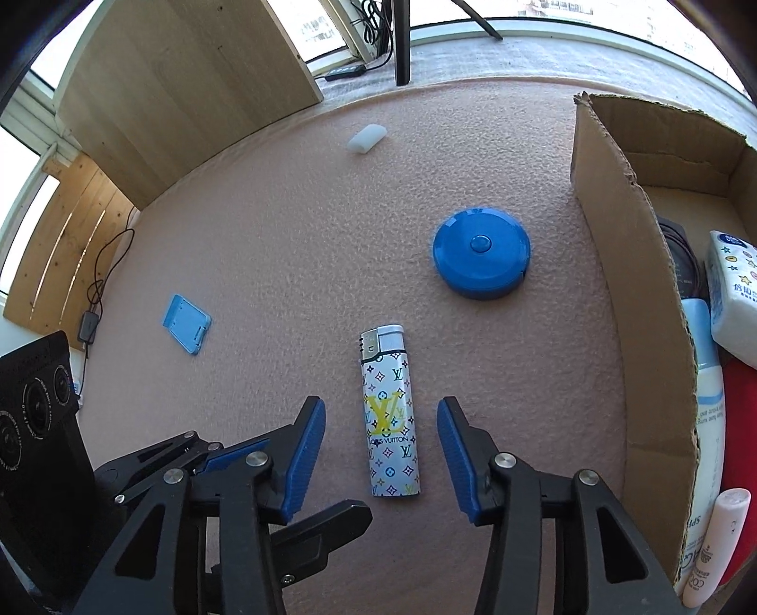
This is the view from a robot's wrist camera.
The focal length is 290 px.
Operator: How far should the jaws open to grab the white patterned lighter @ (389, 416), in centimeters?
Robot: About 2.3 cm
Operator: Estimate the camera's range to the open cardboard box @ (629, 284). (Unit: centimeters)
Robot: About 8.5 cm
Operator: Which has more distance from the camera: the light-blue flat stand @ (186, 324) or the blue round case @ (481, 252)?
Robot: The light-blue flat stand
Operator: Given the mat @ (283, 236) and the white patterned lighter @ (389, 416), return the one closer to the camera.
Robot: The white patterned lighter
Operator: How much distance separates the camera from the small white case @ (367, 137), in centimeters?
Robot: About 19.9 cm
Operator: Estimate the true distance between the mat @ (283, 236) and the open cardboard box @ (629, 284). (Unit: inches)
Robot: About 8.7 in
